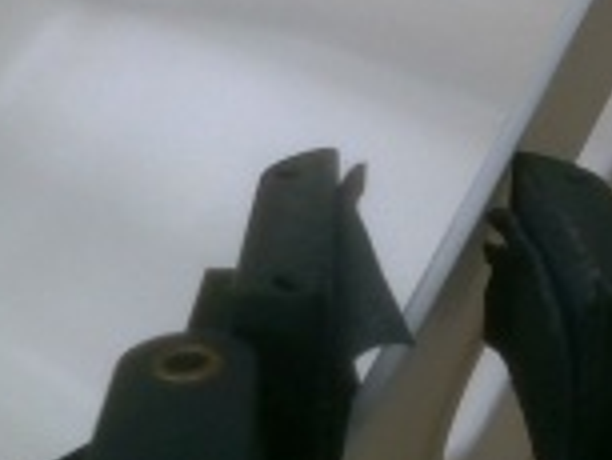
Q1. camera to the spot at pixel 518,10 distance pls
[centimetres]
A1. I'd say 24.4 centimetres.

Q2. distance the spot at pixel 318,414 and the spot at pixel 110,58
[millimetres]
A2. roughly 261 millimetres

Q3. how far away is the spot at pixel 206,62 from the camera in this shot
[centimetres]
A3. The depth is 30.5 centimetres.

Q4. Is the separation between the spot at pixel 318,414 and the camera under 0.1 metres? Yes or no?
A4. yes

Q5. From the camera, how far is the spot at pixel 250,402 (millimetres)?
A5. 65 millimetres, roughly.

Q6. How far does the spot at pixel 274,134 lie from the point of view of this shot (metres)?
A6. Its depth is about 0.282 metres.

